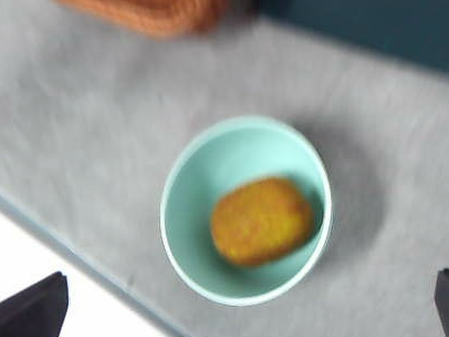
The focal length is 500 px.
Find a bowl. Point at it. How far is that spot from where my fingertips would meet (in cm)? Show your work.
Where the fingertips would meet: at (256, 286), depth ≈ 12.3 cm
Bowl: at (221, 162), depth ≈ 36.1 cm
Forward = object depth - fingertip depth = 36.1 - 12.3 = 23.8 cm
Right of the fingertips ≈ -2.3 cm
Down from the fingertips ≈ -3.2 cm
Straight-line distance = √(forward² + right² + down²) = √(23.8² + (-2.3)² + (-3.2)²) = 24.1 cm
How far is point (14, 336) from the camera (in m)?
0.10
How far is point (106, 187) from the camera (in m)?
0.43
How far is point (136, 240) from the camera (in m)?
0.41
